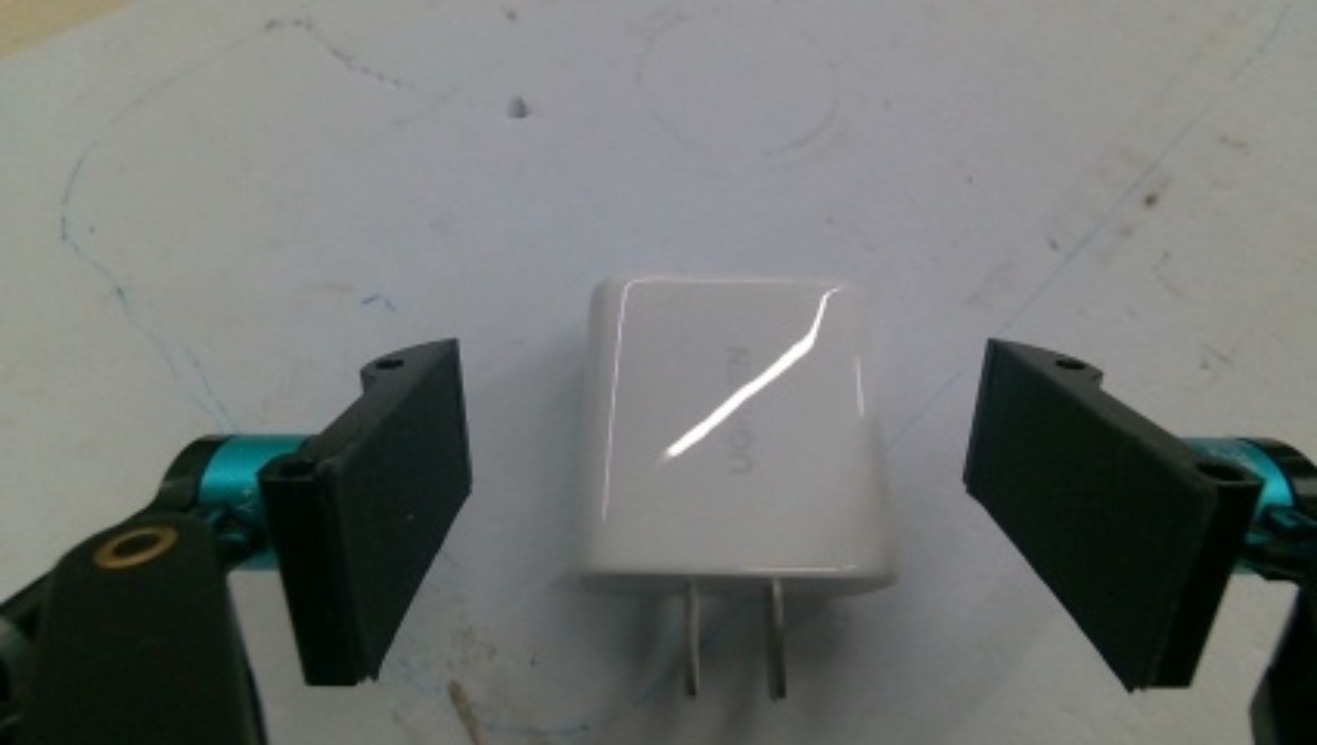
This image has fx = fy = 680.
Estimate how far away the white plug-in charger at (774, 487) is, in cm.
10.0
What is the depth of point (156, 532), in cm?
6.2
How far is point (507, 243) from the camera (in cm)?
14.1
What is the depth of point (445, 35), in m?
0.167
